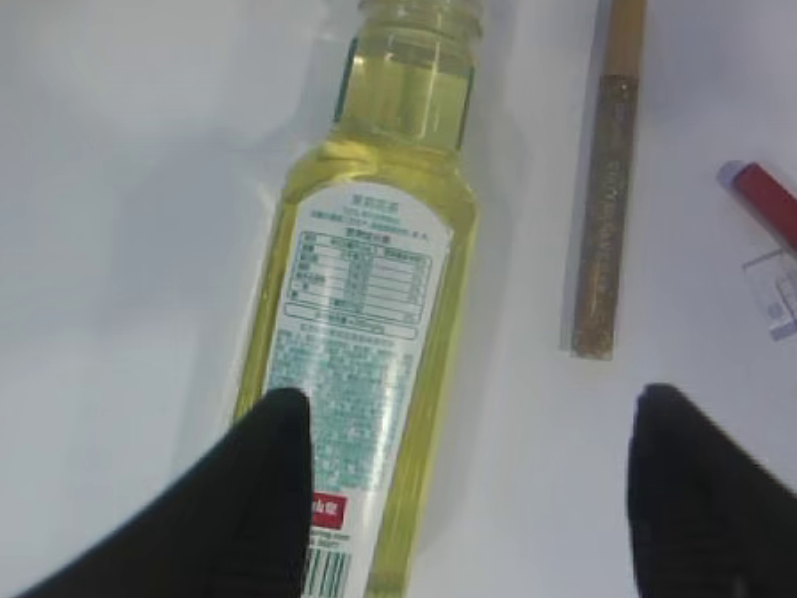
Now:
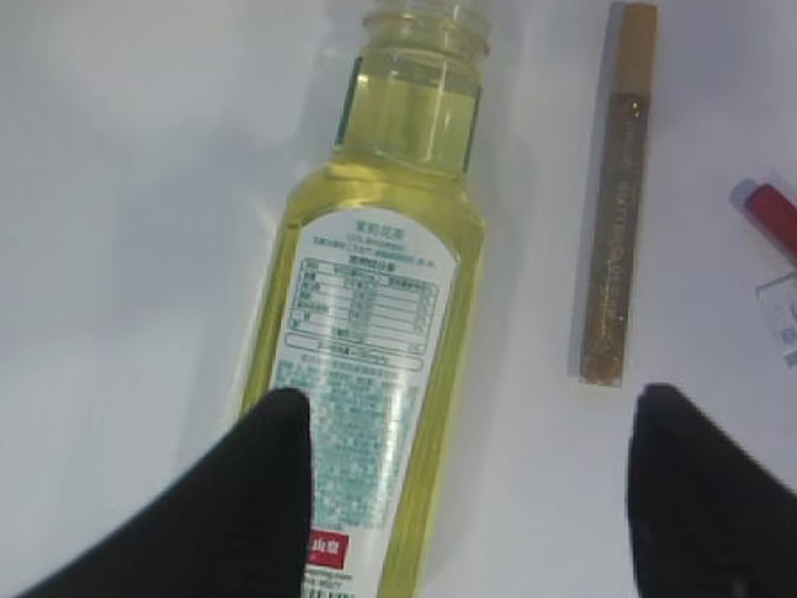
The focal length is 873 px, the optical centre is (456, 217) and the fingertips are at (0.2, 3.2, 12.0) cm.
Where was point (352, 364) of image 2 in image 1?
[349, 332]
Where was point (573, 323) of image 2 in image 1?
[565, 297]
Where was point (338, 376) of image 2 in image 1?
[336, 344]
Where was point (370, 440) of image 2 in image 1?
[367, 406]
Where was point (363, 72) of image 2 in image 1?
[359, 53]
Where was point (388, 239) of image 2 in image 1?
[383, 212]
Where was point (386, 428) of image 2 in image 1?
[383, 394]
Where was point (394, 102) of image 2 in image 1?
[389, 82]
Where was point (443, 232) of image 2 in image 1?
[437, 206]
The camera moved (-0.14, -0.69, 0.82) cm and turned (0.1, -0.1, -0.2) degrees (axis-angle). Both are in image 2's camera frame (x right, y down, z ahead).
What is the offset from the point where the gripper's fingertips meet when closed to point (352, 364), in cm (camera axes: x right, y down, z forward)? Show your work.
Match in image 1: (349, 332)
Lens distortion: small
With the camera's turn undone = (349, 332) rotated by (-0.1, 0.1, 0.2) degrees = (350, 333)
Shift in y = 333 - 364 = -31 px
Pixels from centre = 333 - 217 = 116 px
Depth = (focal length × move down - pixels from centre × move ahead) / shift = (873 × (-0.69) - 116 × 0.82) / (-31) = (-602.37 - 95.12) / (-31) = -697.49 / (-31) = 22.5 cm
Right of the camera = (x - centre x) × depth / focal length = (352 - 456) × 22.5 / 873 = -2.7 cm
Down from the camera = (y - centre y) × depth / focal length = (364 - 217) × 22.5 / 873 = 3.8 cm
From the fingertips = (right, down, depth) - fingertips = (-2.7, 3.8, 22.5) - (0.2, 3.2, 12.0) = (-2.9, 0.6, 10.5) cm
Would closing now pinch that exact spot? no
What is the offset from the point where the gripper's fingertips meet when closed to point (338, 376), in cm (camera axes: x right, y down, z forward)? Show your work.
Match in image 1: (336, 344)
Lens distortion: small
With the camera's turn undone = (336, 344) rotated by (-0.1, 0.1, 0.2) degrees = (337, 345)
Shift in y = 345 - 376 = -31 px
Pixels from centre = 345 - 217 = 128 px
Depth = (focal length × move down - pixels from centre × move ahead) / shift = (873 × (-0.69) - 128 × 0.82) / (-31) = (-602.37 - 104.96) / (-31) = -707.33 / (-31) = 22.8 cm
Right of the camera = (x - centre x) × depth / focal length = (338 - 456) × 22.8 / 873 = -3.1 cm
Down from the camera = (y - centre y) × depth / focal length = (376 - 217) × 22.8 / 873 = 4.2 cm
From the fingertips = (right, down, depth) - fingertips = (-3.1, 4.2, 22.8) - (0.2, 3.2, 12.0) = (-3.3, 1.0, 10.8) cm
Would closing now pinch that exact spot? no
